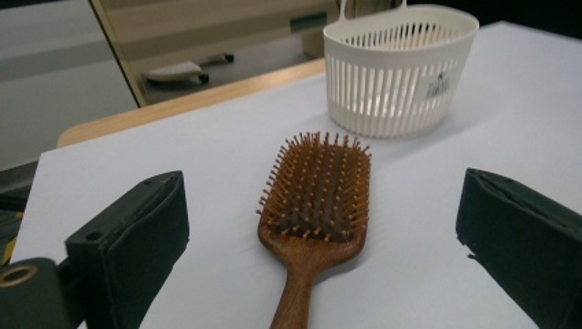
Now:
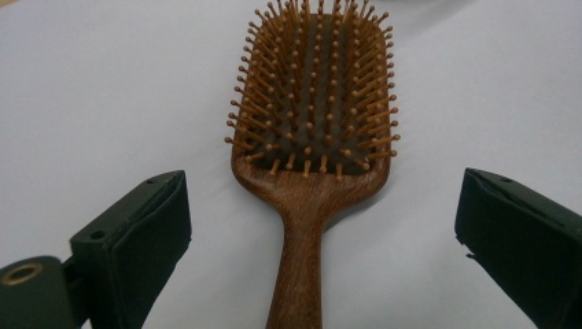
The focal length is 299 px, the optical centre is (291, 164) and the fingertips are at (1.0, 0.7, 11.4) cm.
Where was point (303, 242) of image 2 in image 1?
[299, 281]
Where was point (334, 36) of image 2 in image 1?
[331, 156]
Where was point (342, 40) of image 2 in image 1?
[337, 159]
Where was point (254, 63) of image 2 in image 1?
[280, 169]
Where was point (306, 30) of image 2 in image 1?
[315, 152]
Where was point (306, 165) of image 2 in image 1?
[306, 232]
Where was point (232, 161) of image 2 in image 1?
[258, 227]
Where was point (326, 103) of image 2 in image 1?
[322, 193]
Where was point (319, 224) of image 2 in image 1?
[311, 272]
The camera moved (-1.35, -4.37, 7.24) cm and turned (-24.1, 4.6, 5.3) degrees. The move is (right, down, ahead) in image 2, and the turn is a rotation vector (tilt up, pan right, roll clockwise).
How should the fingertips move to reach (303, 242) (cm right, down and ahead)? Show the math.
In image 1: (299, 281)
Lens distortion: small
Corrected for the turn = (299, 281) rotated by (24.1, -4.6, -5.3) degrees = (279, 150)
Parallax in y = 150 - 242 = -92 px
Pixels from centre = 150 - 164 = -14 px
Depth = (focal length * move down - pixels from centre * move ahead) / parallax = (299 * (-4.37) - (-14) * 7.24) / (-92) = (-1306.63 - (-101.36)) / (-92) = -1205.27 / (-92) = 13.1 cm
Right of the camera = (x - centre x) * depth / focal length = (303 - 291) * 13.1 / 299 = 0.5 cm
Down from the camera = (y - centre y) * depth / focal length = (242 - 164) * 13.1 / 299 = 3.4 cm
Offset = (right, down, depth) - fingertips = (0.5, 3.4, 13.1) - (1.0, 0.7, 11.4) = (-0.5, 2.7, 1.7) cm
Between the fingers? no
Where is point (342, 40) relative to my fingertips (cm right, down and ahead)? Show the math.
In image 1: (337, 159)
Lens distortion: small
Corrected for the turn = (337, 159) rotated by (24.1, -4.6, -5.3) degrees = (309, 21)
Parallax in x = 309 - 342 = -33 px
Pixels from centre = 309 - 291 = 18 px
Depth = (focal length * move right - pixels from centre * move ahead) / parallax = (299 * (-1.35) - 18 * 7.24) / (-33) = (-403.65 - 130.32) / (-33) = -533.97 / (-33) = 16.2 cm
Right of the camera = (x - centre x) * depth / focal length = (342 - 291) * 16.2 / 299 = 2.8 cm
Down from the camera = (y - centre y) * depth / focal length = (40 - 164) * 16.2 / 299 = -6.7 cm
Offset = (right, down, depth) - fingertips = (2.8, -6.7, 16.2) - (1.0, 0.7, 11.4) = (1.8, -7.4, 4.8) cm
Between the fingers? no
